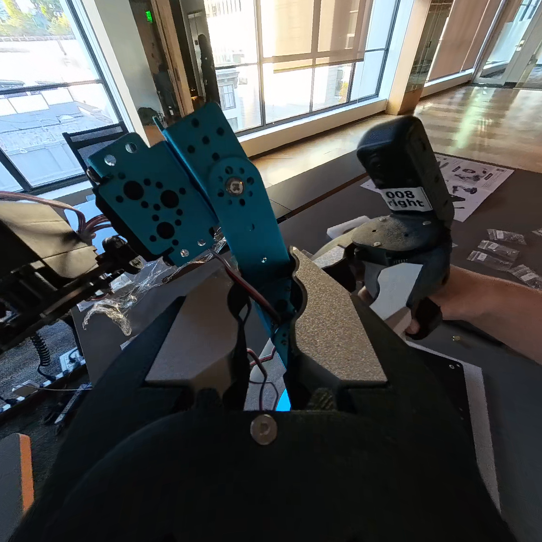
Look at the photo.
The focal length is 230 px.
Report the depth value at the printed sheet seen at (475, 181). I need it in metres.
0.683 m

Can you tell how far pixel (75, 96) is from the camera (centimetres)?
234.7 cm

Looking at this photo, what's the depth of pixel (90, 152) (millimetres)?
1807 mm

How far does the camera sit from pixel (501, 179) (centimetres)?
68.7 cm

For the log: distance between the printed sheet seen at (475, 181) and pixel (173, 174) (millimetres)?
907 mm

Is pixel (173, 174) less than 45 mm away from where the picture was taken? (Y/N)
N

